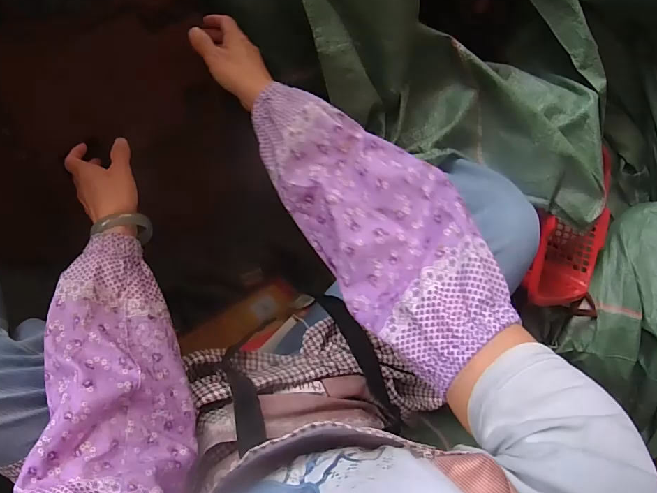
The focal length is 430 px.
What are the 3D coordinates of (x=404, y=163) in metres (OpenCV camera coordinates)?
(0.062, -0.064, 0.333)

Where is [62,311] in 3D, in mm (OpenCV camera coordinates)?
(-199, 50, 279)

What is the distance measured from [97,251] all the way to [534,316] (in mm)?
998

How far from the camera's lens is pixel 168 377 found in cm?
30.9

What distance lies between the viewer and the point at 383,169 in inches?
12.80

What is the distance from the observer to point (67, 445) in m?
0.235

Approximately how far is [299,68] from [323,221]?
317 mm

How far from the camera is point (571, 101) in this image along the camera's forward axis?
0.661 meters

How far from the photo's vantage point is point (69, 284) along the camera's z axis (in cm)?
28.6

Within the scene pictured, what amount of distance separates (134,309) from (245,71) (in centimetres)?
24.5

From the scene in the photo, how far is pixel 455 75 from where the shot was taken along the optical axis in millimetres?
631

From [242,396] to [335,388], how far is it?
9.5 cm

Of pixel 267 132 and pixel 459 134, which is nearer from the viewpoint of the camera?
pixel 267 132

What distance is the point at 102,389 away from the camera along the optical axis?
25.7 centimetres

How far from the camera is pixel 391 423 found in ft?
1.428

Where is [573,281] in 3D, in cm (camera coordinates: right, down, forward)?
(69.6, 8.8, 105.8)

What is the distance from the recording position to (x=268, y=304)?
695 millimetres

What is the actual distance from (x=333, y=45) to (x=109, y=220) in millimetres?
319

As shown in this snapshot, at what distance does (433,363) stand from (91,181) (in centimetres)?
32.2
